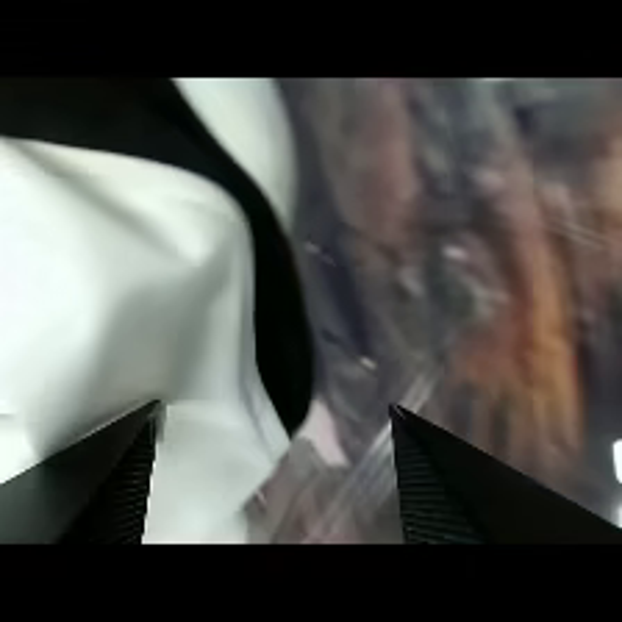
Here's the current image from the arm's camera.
* **estimated depth of the spot at pixel (x=387, y=176):** 147 mm
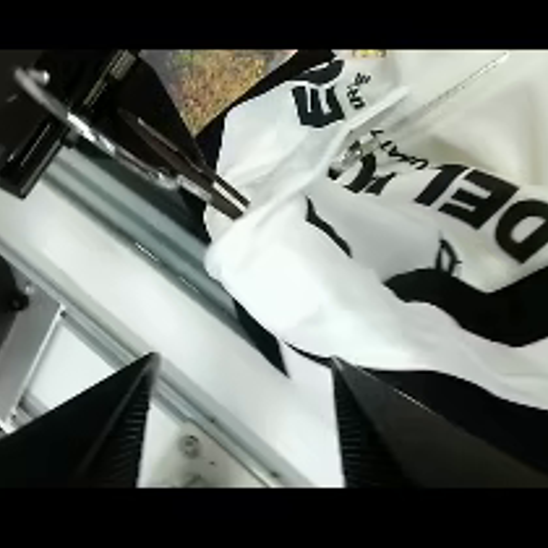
* **estimated depth of the spot at pixel (x=82, y=165):** 553 mm
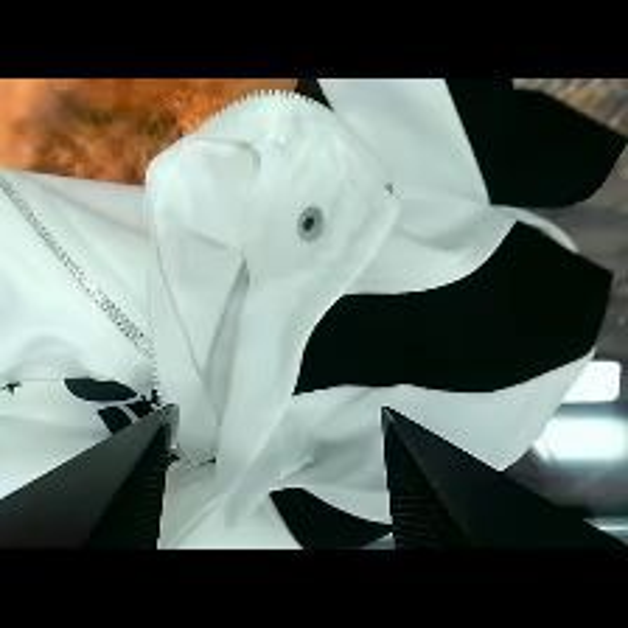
* **estimated depth of the spot at pixel (x=133, y=206):** 260 mm
